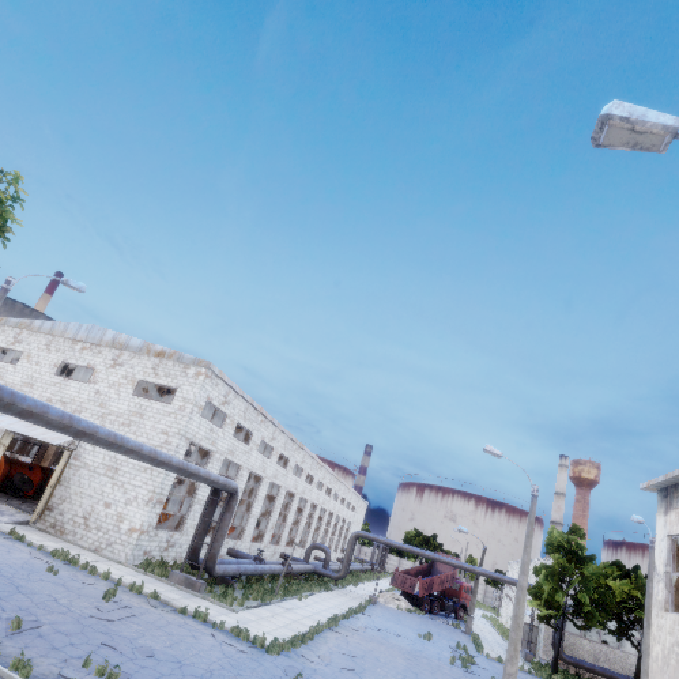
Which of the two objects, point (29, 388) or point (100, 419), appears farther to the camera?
point (29, 388)

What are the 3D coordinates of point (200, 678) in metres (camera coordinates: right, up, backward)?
(-3.70, -9.04, -10.66)

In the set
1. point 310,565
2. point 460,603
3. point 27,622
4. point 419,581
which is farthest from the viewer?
point 460,603

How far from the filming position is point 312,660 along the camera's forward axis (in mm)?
14950

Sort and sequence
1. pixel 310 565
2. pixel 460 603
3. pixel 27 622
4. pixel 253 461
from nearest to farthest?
pixel 27 622 < pixel 253 461 < pixel 310 565 < pixel 460 603

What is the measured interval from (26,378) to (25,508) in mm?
8274

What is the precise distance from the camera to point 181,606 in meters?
16.6

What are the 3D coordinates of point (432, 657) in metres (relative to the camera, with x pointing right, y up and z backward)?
(4.89, -17.11, -22.05)

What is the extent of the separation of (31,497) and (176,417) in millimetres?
15739

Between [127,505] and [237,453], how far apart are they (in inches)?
348

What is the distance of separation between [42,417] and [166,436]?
1343cm

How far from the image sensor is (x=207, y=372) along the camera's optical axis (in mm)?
25154

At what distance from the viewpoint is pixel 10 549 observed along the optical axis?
16.8 m

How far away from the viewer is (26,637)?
9.76 meters

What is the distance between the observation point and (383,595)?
1526 inches

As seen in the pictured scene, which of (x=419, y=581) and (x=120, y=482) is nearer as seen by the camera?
(x=120, y=482)

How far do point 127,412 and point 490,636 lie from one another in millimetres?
38477

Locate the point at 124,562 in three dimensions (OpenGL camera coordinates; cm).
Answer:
(-1070, -1117, -2027)

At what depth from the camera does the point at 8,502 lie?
80.9ft

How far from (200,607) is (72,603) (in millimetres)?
5845

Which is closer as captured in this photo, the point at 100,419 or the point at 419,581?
the point at 100,419

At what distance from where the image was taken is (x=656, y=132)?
555 centimetres

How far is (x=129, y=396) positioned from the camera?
2537cm
